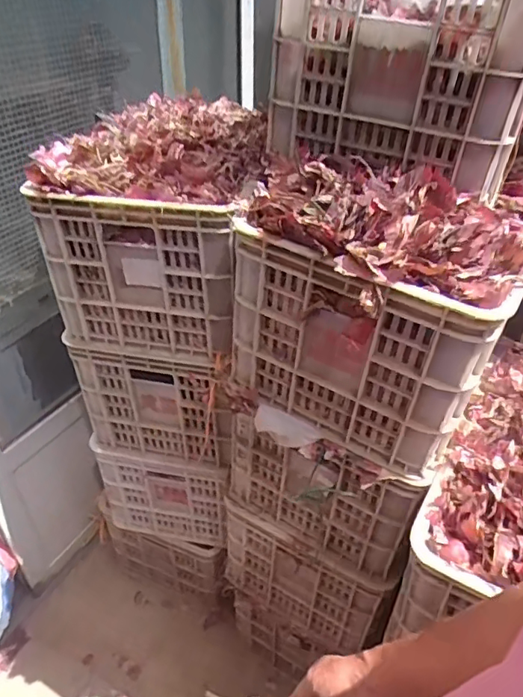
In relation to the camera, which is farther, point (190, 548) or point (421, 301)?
point (190, 548)

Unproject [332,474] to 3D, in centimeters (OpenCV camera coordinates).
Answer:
(11.2, 20.0, 82.3)

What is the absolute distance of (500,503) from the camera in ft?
2.143

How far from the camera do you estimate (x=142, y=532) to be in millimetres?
1263

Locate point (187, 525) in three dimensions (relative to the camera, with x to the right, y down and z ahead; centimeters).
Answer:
(-17.3, 41.8, 121.6)

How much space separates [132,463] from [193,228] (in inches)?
23.10

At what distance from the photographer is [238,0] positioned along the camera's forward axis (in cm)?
132.7

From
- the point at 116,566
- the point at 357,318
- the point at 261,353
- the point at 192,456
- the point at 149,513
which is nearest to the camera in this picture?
the point at 357,318

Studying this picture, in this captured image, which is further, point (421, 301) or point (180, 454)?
point (180, 454)

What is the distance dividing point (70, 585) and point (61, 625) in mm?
102

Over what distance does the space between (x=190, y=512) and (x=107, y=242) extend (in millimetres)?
663

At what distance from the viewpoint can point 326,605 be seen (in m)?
1.005

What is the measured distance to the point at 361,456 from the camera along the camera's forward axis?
2.432 feet

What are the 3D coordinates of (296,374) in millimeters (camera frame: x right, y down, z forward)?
(49, 36, 729)

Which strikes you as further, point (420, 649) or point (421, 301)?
point (421, 301)

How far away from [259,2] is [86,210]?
0.887m

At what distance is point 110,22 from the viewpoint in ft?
4.201

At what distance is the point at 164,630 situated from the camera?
1.373 m

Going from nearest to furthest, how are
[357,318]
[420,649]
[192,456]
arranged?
[420,649]
[357,318]
[192,456]

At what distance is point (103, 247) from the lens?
2.644 ft

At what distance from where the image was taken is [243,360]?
781 millimetres

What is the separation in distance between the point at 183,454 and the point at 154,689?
2.055 feet

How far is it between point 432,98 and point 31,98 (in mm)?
770
